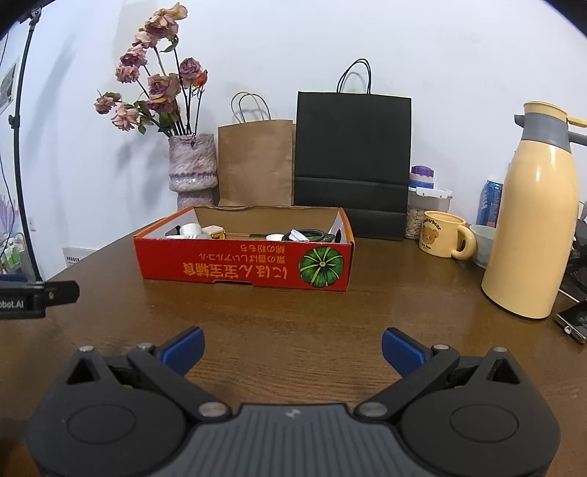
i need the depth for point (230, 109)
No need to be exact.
64 cm

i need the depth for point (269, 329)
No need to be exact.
29 cm

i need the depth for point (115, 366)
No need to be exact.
7 cm

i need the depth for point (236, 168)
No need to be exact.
64 cm

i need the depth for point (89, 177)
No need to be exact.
80 cm

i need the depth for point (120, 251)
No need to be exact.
50 cm

